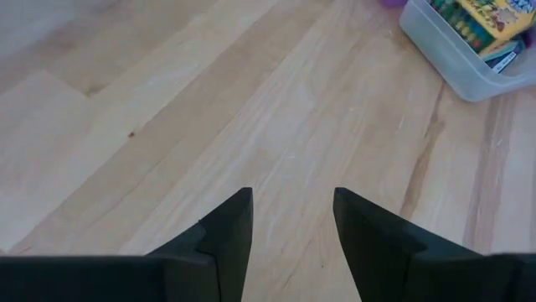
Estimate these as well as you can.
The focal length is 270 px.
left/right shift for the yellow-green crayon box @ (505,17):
209 millimetres to the right
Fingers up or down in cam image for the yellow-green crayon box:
Up
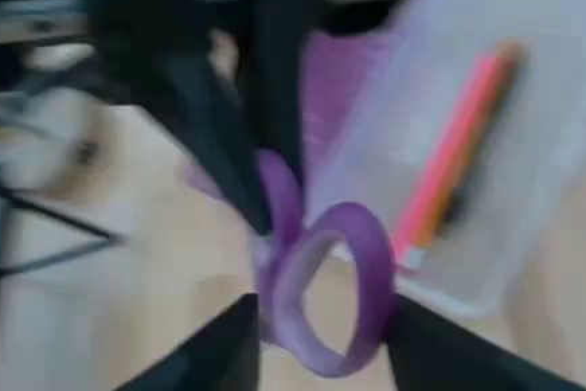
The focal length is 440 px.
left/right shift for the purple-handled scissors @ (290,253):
8 millimetres to the left
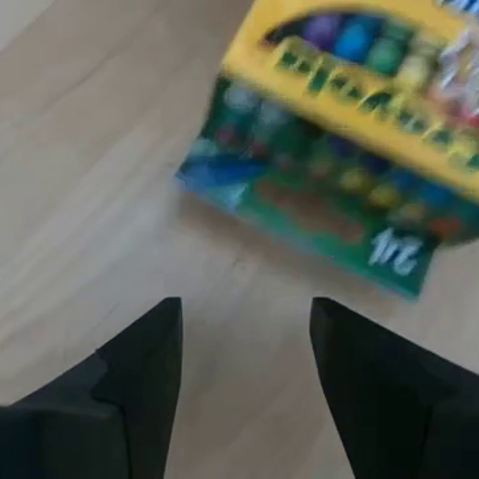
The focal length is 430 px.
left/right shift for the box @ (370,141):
24 millimetres to the right
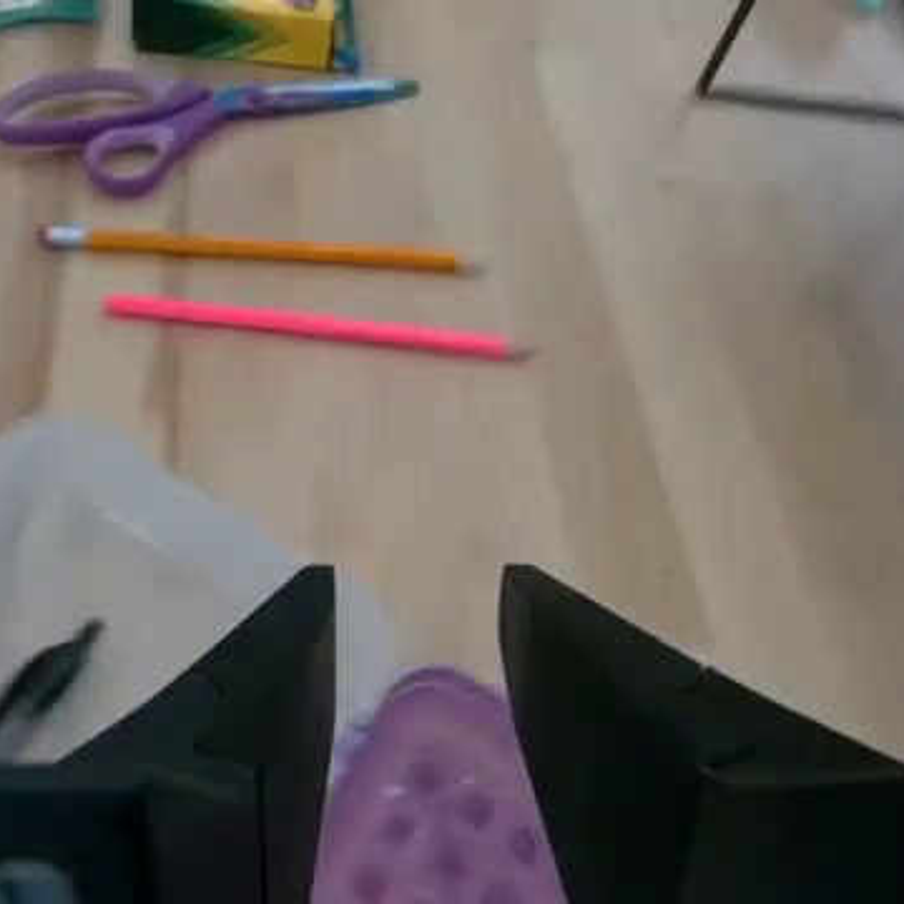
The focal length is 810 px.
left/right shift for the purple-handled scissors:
89 millimetres to the left
